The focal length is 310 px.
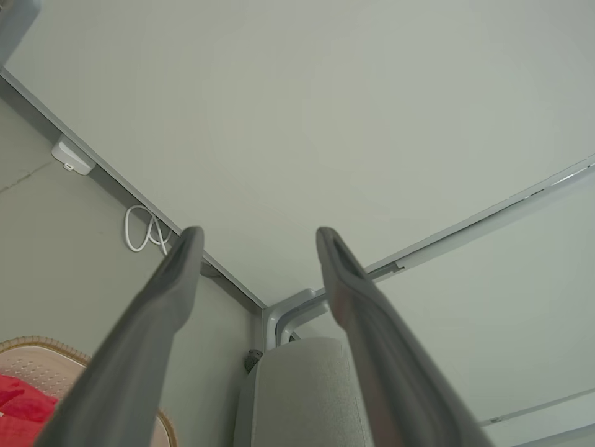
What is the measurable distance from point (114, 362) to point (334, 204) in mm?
741

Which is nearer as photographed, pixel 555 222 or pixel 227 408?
pixel 227 408

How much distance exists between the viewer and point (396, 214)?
810 millimetres

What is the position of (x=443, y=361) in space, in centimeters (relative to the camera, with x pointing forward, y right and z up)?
(117.2, 53.8, -51.0)

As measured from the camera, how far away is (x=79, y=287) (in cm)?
56.3

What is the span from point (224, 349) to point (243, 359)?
0.079m

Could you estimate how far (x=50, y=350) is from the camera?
35.1cm

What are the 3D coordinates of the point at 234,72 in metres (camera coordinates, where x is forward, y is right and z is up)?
(0.593, -0.127, 0.306)

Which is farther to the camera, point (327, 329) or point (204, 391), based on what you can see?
point (327, 329)

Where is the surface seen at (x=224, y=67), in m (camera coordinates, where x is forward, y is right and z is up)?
(0.586, -0.146, 0.314)

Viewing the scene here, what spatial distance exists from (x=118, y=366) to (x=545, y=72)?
2.792 ft

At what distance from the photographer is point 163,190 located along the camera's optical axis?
2.404ft

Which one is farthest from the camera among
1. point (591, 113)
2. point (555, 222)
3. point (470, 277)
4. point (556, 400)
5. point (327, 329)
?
point (556, 400)

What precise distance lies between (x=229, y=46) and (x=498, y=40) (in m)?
0.518

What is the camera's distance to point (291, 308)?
99.0 centimetres

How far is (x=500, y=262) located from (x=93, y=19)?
1155 millimetres

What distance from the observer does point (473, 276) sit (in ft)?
3.079

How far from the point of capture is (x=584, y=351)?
1.160 metres

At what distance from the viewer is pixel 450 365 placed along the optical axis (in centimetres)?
118.6

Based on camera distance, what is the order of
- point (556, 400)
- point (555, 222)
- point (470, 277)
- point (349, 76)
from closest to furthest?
point (349, 76) → point (555, 222) → point (470, 277) → point (556, 400)

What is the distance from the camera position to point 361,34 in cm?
57.1

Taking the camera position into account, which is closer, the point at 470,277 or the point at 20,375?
the point at 20,375

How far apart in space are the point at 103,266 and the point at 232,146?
0.391m
